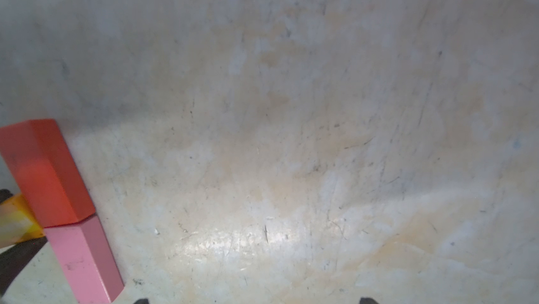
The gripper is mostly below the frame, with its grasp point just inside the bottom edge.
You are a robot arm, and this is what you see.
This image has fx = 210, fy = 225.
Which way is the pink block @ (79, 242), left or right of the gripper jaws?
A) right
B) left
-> B
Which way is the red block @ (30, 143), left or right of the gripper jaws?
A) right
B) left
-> B
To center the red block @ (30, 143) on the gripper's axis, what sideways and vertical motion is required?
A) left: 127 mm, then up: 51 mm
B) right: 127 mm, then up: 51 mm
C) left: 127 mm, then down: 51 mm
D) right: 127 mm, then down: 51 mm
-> A
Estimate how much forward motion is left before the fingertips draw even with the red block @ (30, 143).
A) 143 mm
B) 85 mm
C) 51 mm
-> C
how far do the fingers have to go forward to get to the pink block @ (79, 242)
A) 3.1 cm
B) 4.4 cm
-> B
